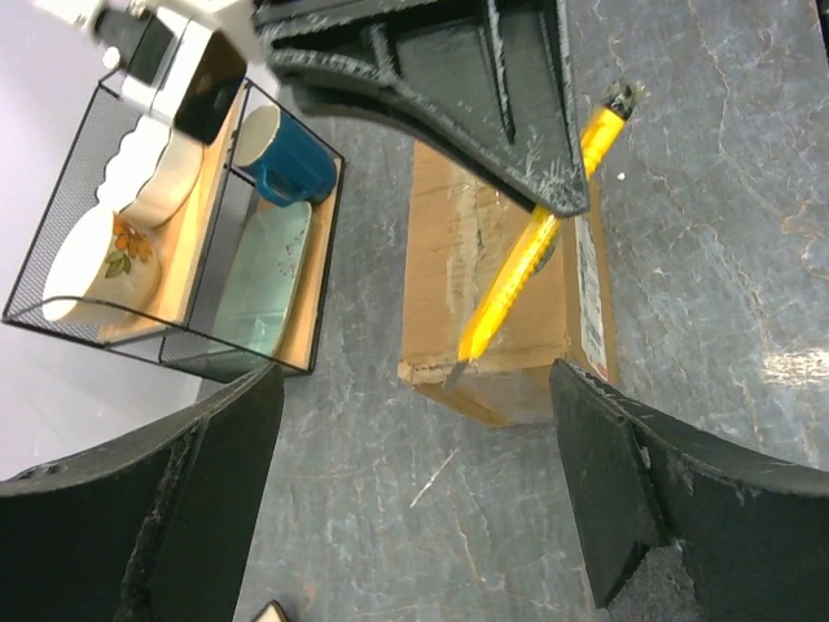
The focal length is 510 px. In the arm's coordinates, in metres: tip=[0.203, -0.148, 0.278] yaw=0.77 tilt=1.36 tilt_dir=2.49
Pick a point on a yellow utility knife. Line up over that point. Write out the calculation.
Yellow utility knife: at (609, 119)
Going straight down, the gripper lands at: (648, 473)
Offset right in the picture ≈ 0.061 m (measured parallel to the ground, though from here the point appears left of the landing spot)
Offset up in the picture ≈ 0.096 m
Picture right, in the arm's axes = (cos(yaw), sin(yaw)) = (cos(0.77), sin(0.77)) = (0.718, 0.696)
Picture up, in the arm's axes = (-sin(yaw), cos(yaw)) = (-0.696, 0.718)
Move = offset right × picture right + offset up × picture up = 0.061 × (0.718, 0.696) + 0.096 × (-0.696, 0.718) = (-0.023, 0.111) m
New position = tip + move = (0.203, -0.148) + (-0.023, 0.111) = (0.180, -0.037) m
Length of the move = √((-0.023)² + 0.111²) = 0.113 m
Already lined up (within 0.02 m)? 0.113 ≥ 0.02, so no
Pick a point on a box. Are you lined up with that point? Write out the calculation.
Box: at (464, 227)
Going straight down, the gripper lands at: (648, 473)
Offset right in the picture ≈ -0.056 m
Offset up in the picture ≈ 0.149 m
Picture right, in the arm's axes = (cos(yaw), sin(yaw)) = (cos(0.77), sin(0.77)) = (0.718, 0.696)
Picture up, in the arm's axes = (-sin(yaw), cos(yaw)) = (-0.696, 0.718)
Move = offset right × picture right + offset up × picture up = -0.056 × (0.718, 0.696) + 0.149 × (-0.696, 0.718) = (-0.144, 0.068) m
New position = tip + move = (0.203, -0.148) + (-0.144, 0.068) = (0.059, -0.080) m
Length of the move = √((-0.144)² + 0.068²) = 0.159 m
Lined up (within 0.02 m)? 0.159 ≥ 0.02, so no
